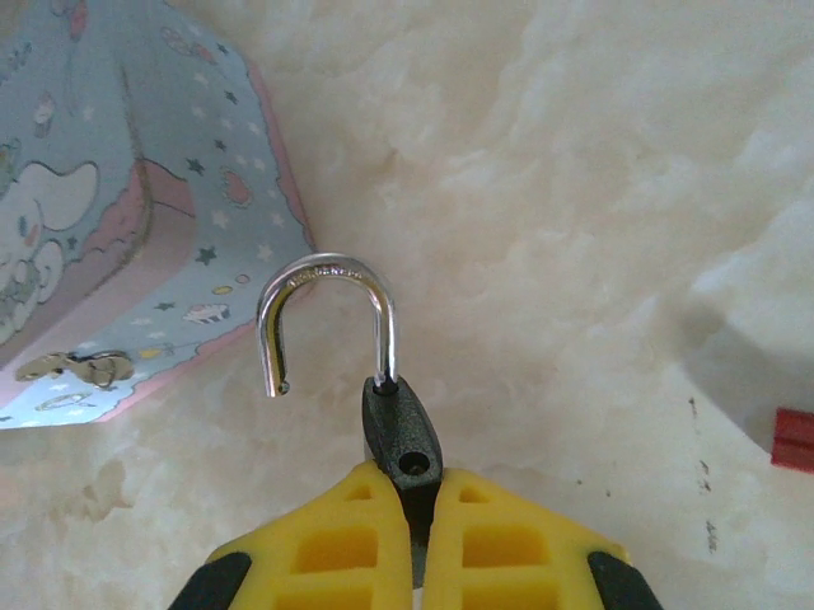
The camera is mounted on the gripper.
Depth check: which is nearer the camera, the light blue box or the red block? red block
